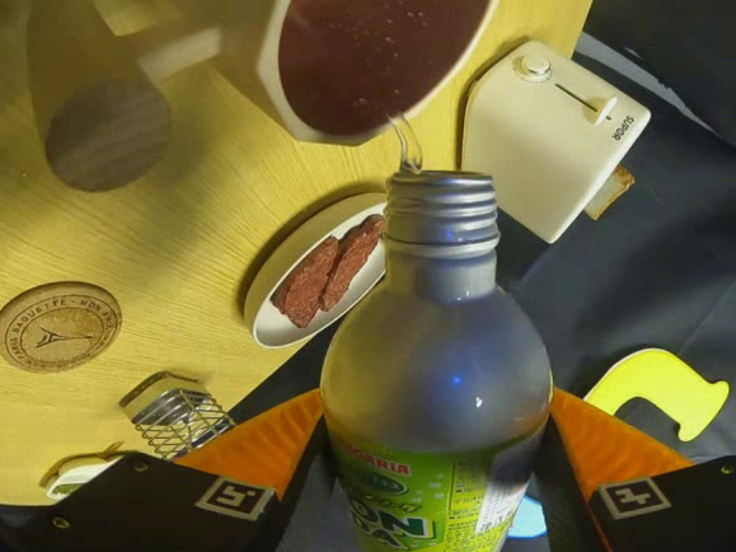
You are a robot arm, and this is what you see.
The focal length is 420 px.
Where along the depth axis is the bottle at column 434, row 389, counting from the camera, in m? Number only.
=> 0.089
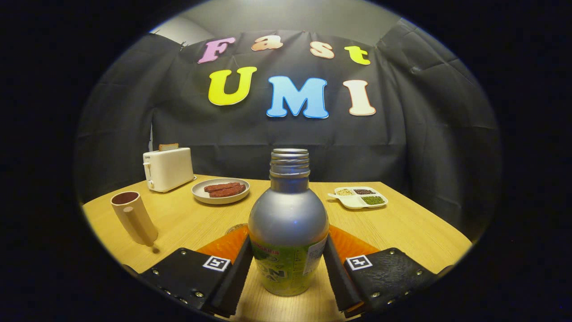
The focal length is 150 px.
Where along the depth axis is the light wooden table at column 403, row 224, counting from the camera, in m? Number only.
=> 0.213
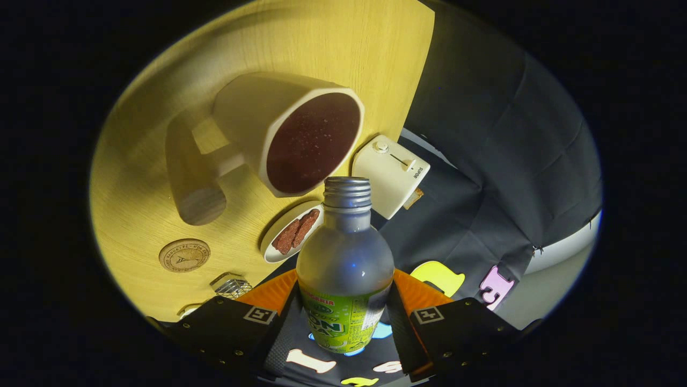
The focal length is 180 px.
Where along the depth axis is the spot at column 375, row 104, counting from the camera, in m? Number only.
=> 0.284
